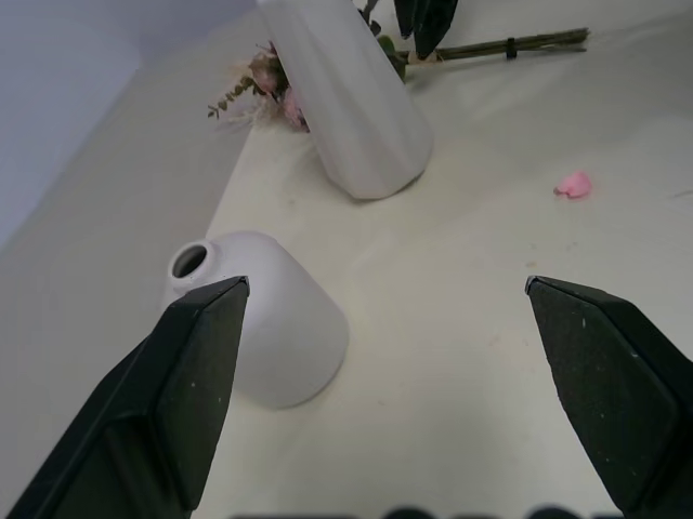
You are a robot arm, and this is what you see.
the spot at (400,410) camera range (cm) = 21.5
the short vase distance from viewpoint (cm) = 20.0
